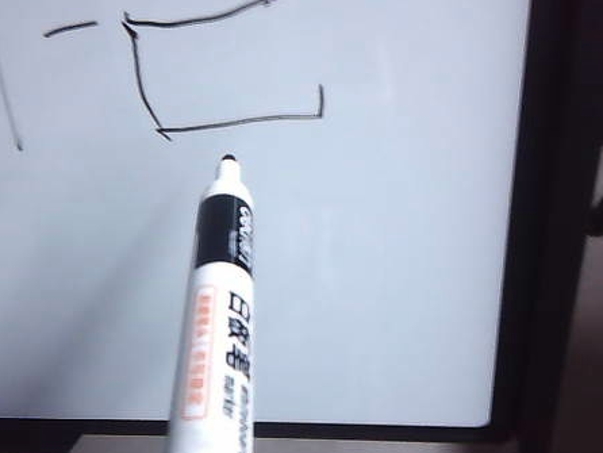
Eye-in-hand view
Q: What's the depth of pixel column 553, row 322 in this frame, in cm? Roughly is fine.
A: 37
Q: is pixel column 195, row 330 more distant from the lens than pixel column 8, row 441
Write 1 for yes and 0 for no.
A: 0
Q: How far off is pixel column 533, row 315 from whoever took this picture, in cm? Roughly is fine.
A: 37
Q: Quick one: depth of pixel column 517, row 11, in cm? Roughly is fine.
A: 30
Q: I'd like to know how much farther pixel column 321, row 409 is than pixel column 502, row 179 from where the camera is. In cm, please. Roughly is fine.
A: 10
Q: Find the distance between pixel column 195, row 330 and pixel column 502, row 179. In cm, please. Roughly is fine.
A: 26
Q: Give the 3D distance separating pixel column 517, row 11 and pixel column 533, row 315. In cm, please. Roughly is fine.
A: 17
